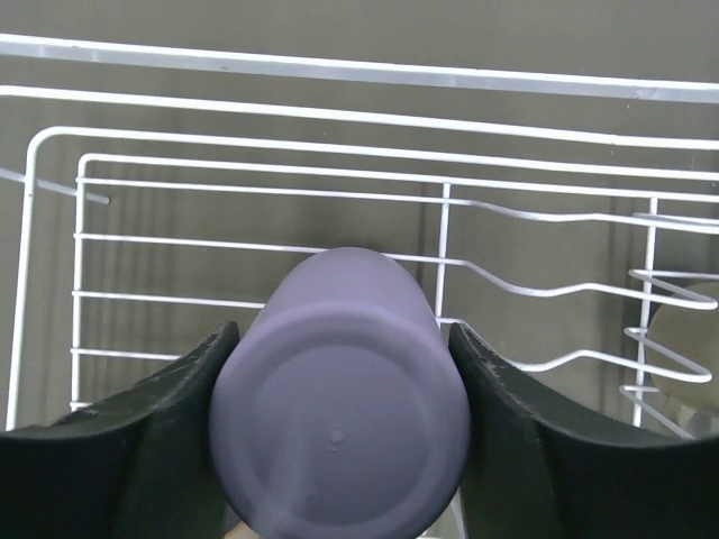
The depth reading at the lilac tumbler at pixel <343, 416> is 9.5 cm.
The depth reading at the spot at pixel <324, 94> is 24.9 cm.
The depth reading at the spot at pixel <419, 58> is 25.0 cm.
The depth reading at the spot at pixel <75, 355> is 24.6 cm.
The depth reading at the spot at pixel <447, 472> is 9.6 cm.
